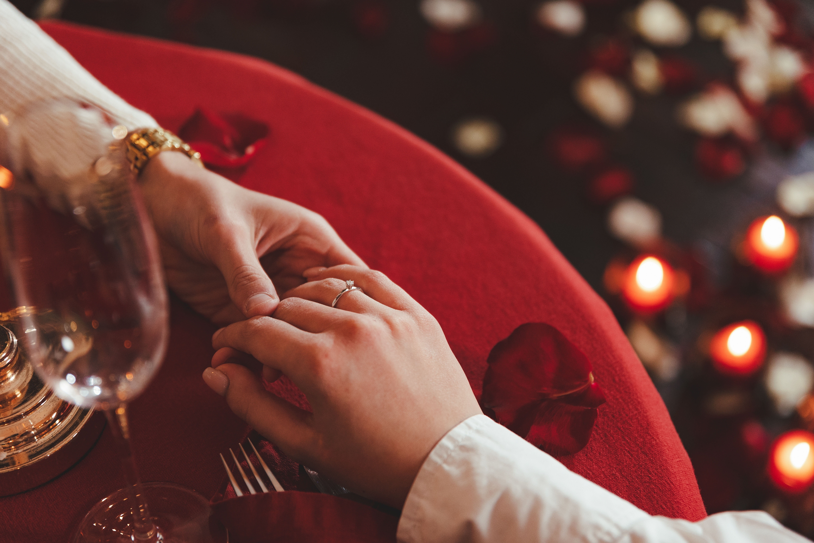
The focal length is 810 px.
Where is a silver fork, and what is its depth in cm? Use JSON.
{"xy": [253, 471], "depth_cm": 36.6}
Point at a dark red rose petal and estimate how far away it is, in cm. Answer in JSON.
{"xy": [542, 389], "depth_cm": 40.6}
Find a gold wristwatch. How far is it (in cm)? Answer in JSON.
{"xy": [155, 146], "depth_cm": 46.3}
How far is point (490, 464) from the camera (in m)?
0.349
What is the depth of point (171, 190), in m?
0.445
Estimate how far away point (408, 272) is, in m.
0.462
